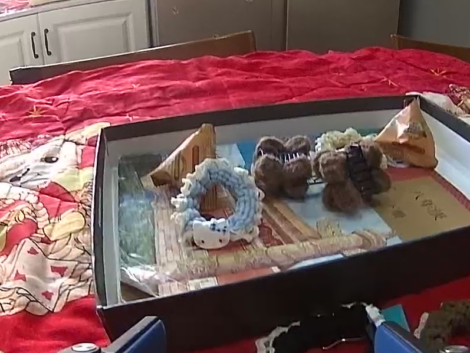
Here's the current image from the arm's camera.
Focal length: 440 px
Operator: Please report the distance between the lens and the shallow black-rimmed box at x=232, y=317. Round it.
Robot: about 21 cm
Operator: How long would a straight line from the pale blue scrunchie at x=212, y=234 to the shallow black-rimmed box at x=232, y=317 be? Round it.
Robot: about 7 cm
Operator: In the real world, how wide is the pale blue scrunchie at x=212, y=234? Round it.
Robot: about 6 cm
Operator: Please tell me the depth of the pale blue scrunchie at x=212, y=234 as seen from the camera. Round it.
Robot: about 27 cm
